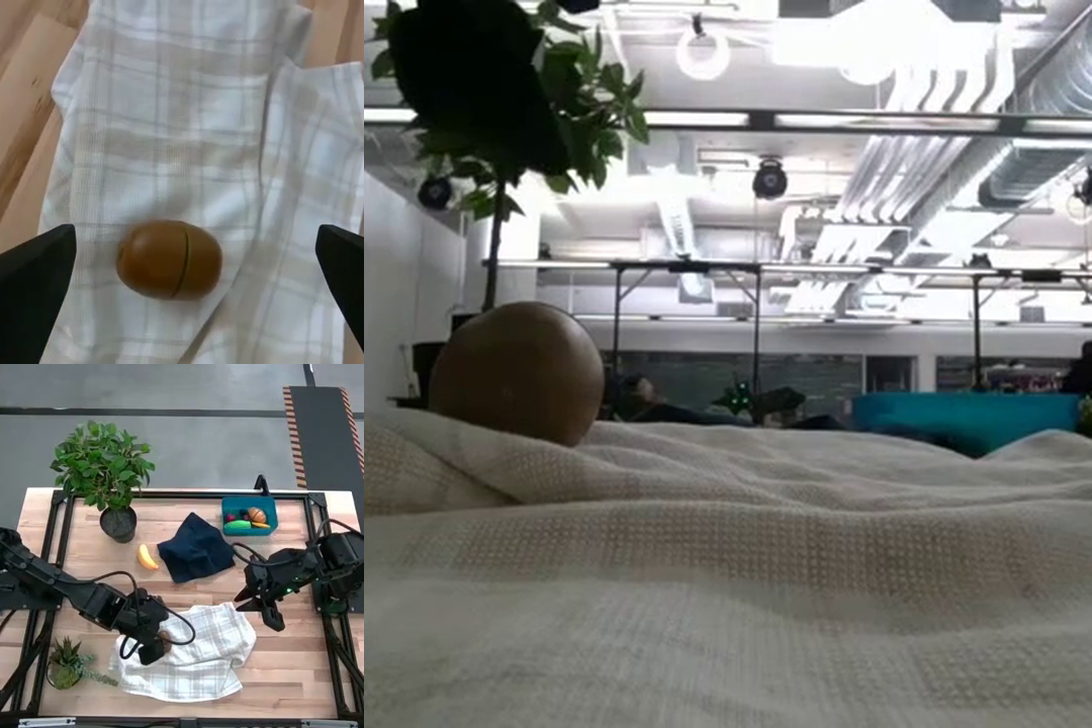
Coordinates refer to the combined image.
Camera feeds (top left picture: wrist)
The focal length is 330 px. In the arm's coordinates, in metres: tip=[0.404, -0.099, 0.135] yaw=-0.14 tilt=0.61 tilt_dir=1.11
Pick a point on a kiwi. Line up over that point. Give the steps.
Kiwi: pixel (169, 260)
Going straight down, the gripper lands at: (161, 249)
Gap right in the picture ≈ 0.004 m
Gap up in the picture ≈ -0.006 m
Picture right, in the arm's axes = (cos(yaw), sin(yaw)) = (cos(-0.14), sin(-0.14)) = (0.990, -0.140)
Picture up, in the arm's axes = (-sin(yaw), cos(yaw)) = (0.140, 0.990)
Move = gap right × picture right + gap up × picture up = 0.004 × (0.990, -0.140) + (-0.006) × (0.140, 0.990) = (0.003, -0.006) m
Goal = tip + move = (0.404, -0.099) + (0.003, -0.006) = (0.407, -0.105) m
Length of the move = √(0.003² + (-0.006)²) = 0.007 m
Lined up before the move (within 0.02 m)? 0.007 < 0.02, so yes
